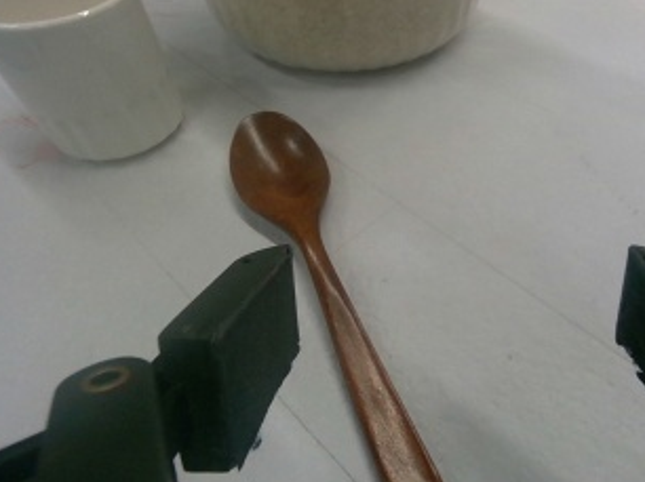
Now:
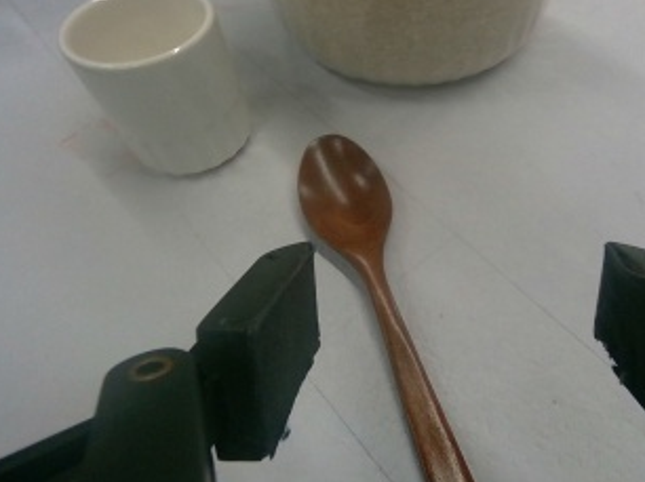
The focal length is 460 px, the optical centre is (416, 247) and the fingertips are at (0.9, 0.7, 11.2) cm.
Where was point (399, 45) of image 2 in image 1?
[332, 22]
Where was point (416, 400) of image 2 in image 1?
[357, 365]
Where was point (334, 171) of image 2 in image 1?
[269, 148]
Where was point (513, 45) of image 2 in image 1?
[449, 28]
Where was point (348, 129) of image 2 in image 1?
[285, 109]
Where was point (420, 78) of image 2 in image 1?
[357, 61]
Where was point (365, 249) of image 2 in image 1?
[301, 219]
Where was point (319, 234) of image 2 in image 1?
[253, 210]
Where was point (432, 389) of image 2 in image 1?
[375, 354]
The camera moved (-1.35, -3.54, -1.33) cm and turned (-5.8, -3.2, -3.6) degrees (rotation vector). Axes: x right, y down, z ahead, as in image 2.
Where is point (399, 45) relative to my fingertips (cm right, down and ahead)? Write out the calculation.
In image 1: (332, 22)
Lens distortion: small
With the camera's turn undone = (332, 22) rotated by (5.8, 3.2, 3.6) degrees = (371, -41)
Parallax in y = -41 - 45 = -86 px
Pixels from centre = -41 - 247 = -288 px
Depth = (focal length * move down - pixels from centre * move ahead) / parallax = (460 * (-3.54) - (-288) * (-1.33)) / (-86) = (-1628.4 - 383.04) / (-86) = -2011.44 / (-86) = 23.4 cm
Right of the camera = (x - centre x) * depth / focal length = (399 - 416) * 23.4 / 460 = -0.9 cm
Down from the camera = (y - centre y) * depth / focal length = (45 - 247) * 23.4 / 460 = -10.3 cm
From the fingertips = (right, down, depth) - fingertips = (-0.9, -10.3, 23.4) - (0.9, 0.7, 11.2) = (-1.8, -11.0, 12.2) cm
Between the fingers? no
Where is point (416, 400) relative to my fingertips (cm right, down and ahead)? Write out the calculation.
In image 1: (357, 365)
Lens distortion: small
With the camera's turn undone = (357, 365) rotated by (5.8, 3.2, 3.6) degrees = (378, 313)
Parallax in y = 313 - 400 = -87 px
Pixels from centre = 313 - 247 = 66 px
Depth = (focal length * move down - pixels from centre * move ahead) / parallax = (460 * (-3.54) - 66 * (-1.33)) / (-87) = (-1628.4 - (-87.78)) / (-87) = -1540.62 / (-87) = 17.7 cm
Right of the camera = (x - centre x) * depth / focal length = (416 - 416) * 17.7 / 460 = 0.0 cm
Down from the camera = (y - centre y) * depth / focal length = (400 - 247) * 17.7 / 460 = 5.9 cm
From the fingertips = (right, down, depth) - fingertips = (0.0, 5.9, 17.7) - (0.9, 0.7, 11.2) = (-0.9, 5.2, 6.5) cm
Between the fingers? no
